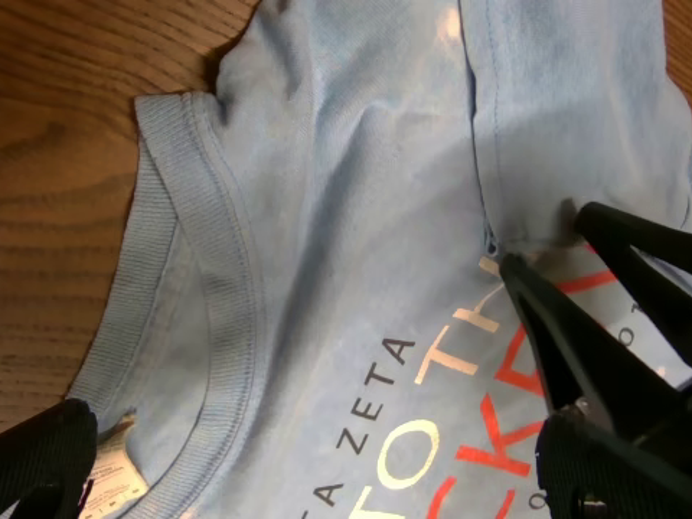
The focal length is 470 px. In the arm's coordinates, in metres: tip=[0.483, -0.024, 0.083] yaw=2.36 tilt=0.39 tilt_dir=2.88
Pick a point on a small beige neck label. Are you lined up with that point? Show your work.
Small beige neck label: pixel (121, 485)
Spot straight below the gripper: (239, 291)
Gap right in the picture ~ -0.048 m
Gap up in the picture ~ -0.071 m
Picture right, in the arm's axes = (cos(yaw), sin(yaw)) = (cos(2.36), sin(2.36)) = (-0.710, 0.704)
Picture up, in the arm's axes = (-sin(yaw), cos(yaw)) = (-0.704, -0.710)
Move = gap right * picture right + gap up * picture up = -0.048 * (-0.710, 0.704) + (-0.071) * (-0.704, -0.710) = (0.084, 0.017) m
New position = tip + move = (0.483, -0.024) + (0.084, 0.017) = (0.567, -0.007) m
Distance to move = sqrt(0.084**2 + 0.017**2) = 0.086 m
Lined up (within 0.02 m)? 0.086 >= 0.02, so no
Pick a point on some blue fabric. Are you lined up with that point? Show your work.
Blue fabric: pixel (397, 150)
Spot straight below the gripper: (239, 291)
Gap right in the picture ~ 0.062 m
Gap up in the picture ~ 0.051 m
Picture right, in the arm's axes = (cos(yaw), sin(yaw)) = (cos(2.36), sin(2.36)) = (-0.710, 0.704)
Picture up, in the arm's axes = (-sin(yaw), cos(yaw)) = (-0.704, -0.710)
Move = gap right * picture right + gap up * picture up = 0.062 * (-0.710, 0.704) + 0.051 * (-0.704, -0.710) = (-0.080, 0.007) m
New position = tip + move = (0.483, -0.024) + (-0.080, 0.007) = (0.403, -0.017) m
Distance to move = sqrt((-0.080)**2 + 0.007**2) = 0.080 m
Lined up (within 0.02 m)? 0.080 >= 0.02, so no
